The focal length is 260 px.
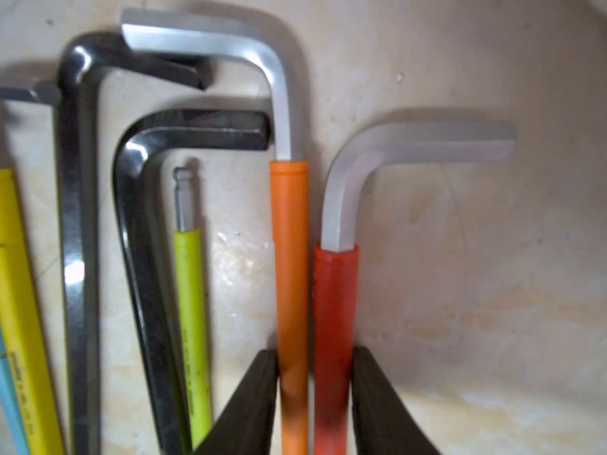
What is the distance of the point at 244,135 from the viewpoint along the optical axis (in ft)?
0.233

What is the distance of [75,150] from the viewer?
0.257 feet

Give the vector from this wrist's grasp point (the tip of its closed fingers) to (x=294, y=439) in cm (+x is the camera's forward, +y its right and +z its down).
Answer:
(0.4, -0.6, 2.7)

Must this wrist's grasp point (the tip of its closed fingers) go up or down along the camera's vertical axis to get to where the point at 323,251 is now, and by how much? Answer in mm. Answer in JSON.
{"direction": "up", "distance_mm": 42}

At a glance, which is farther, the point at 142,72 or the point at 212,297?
the point at 212,297

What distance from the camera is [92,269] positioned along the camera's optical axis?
92 mm

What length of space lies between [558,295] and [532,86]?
66 millimetres

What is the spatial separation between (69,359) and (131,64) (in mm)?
102

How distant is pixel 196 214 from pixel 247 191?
0.063 feet

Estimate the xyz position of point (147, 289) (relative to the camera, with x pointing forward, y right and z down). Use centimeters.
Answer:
(8.8, -5.3, 2.0)

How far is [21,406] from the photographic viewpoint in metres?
0.104

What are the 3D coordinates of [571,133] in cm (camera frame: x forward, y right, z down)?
(7.3, 8.0, -2.6)

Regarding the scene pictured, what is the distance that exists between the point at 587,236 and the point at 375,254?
0.069 m

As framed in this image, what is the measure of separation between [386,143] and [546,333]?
0.294 feet

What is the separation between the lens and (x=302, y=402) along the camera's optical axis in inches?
3.75

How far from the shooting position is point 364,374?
0.080 meters

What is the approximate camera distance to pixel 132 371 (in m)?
0.107

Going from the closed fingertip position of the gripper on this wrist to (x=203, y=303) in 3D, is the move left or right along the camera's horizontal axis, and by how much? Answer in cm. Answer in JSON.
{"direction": "left", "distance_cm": 3.9}

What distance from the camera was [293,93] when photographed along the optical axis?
7.2 centimetres

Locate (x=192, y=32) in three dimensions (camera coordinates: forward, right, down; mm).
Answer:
(65, -28, -47)

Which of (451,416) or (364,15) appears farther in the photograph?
(451,416)

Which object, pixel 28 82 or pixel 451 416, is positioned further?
pixel 451 416

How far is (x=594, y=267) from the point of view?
3.29 inches

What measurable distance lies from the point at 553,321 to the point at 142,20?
6.12 inches

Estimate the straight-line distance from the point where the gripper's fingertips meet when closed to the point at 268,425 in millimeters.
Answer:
21
